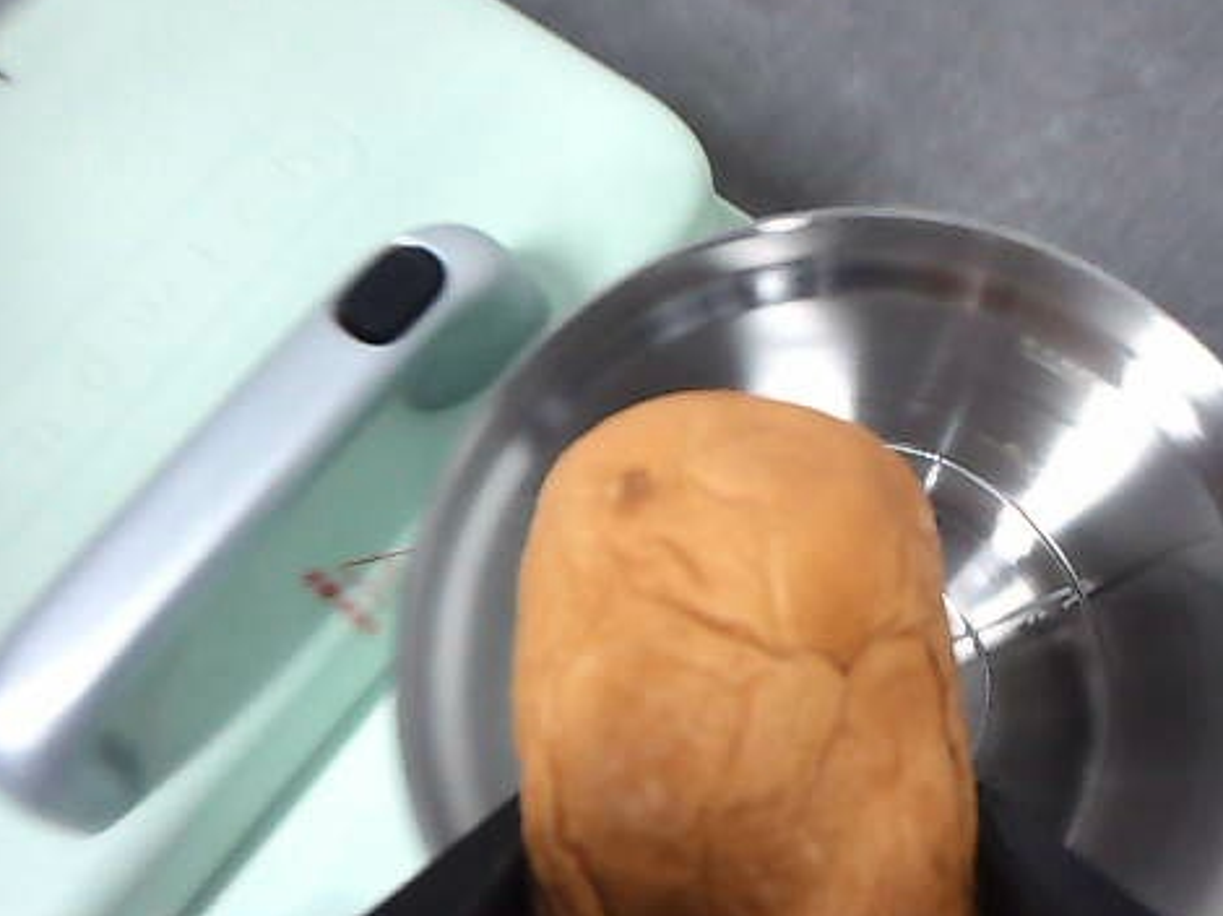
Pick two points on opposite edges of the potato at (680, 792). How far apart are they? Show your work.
Real size: about 4.3 cm
Edges: (522, 802), (974, 775)
Size in the image = sqrt((974 - 522)^2 + (802 - 775)^2) = 453 px
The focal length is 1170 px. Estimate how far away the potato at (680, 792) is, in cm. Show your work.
Depth = focal length * real size / size in the image = 1170 * 4.3 / 453 = 11.1 cm
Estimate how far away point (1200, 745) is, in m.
0.207
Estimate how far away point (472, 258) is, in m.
0.229
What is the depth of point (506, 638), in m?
0.208
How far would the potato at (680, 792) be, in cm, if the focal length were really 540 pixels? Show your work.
Depth = focal length * real size / size in the image = 540 * 4.3 / 453 = 5.1 cm
